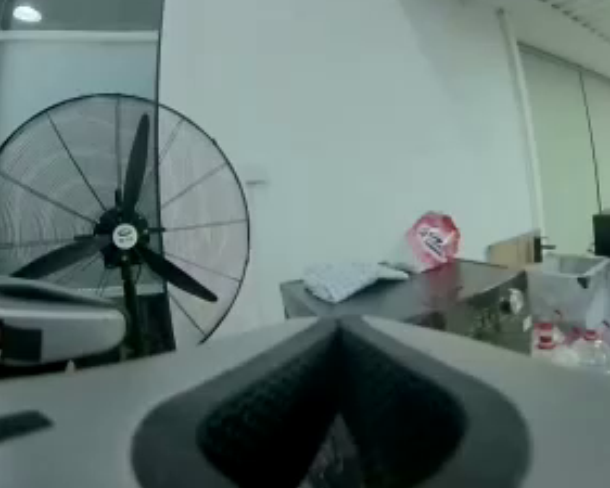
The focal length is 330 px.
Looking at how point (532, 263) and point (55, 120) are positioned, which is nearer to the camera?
point (55, 120)

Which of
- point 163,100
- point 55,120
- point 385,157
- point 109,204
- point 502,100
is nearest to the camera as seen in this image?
point 55,120

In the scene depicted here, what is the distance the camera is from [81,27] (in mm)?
1280

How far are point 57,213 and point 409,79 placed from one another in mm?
1675

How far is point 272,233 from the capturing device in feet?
4.50

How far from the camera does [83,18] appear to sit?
1.28 metres

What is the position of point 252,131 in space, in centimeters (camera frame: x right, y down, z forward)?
(-22.2, -45.6, 128.5)

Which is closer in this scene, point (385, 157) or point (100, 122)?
point (100, 122)

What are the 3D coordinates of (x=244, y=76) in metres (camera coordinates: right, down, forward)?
(-0.270, -0.687, 1.240)

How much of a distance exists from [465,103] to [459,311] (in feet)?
5.09

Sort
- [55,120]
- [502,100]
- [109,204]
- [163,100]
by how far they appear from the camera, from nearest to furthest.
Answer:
[55,120] → [109,204] → [163,100] → [502,100]

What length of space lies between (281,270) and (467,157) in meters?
1.28

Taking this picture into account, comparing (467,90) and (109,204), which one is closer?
(109,204)

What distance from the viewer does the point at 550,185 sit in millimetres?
2425

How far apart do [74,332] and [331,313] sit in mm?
675

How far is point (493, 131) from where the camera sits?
1853 millimetres

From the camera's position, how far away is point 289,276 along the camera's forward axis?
4.663ft

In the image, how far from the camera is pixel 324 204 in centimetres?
144.2

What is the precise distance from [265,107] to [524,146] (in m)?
1.91

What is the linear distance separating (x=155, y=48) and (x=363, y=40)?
1.09 meters

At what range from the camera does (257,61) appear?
1.25 m

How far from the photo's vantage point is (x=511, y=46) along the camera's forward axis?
187.5 centimetres

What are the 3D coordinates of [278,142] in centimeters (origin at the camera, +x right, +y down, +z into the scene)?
(-11.5, -42.5, 133.3)
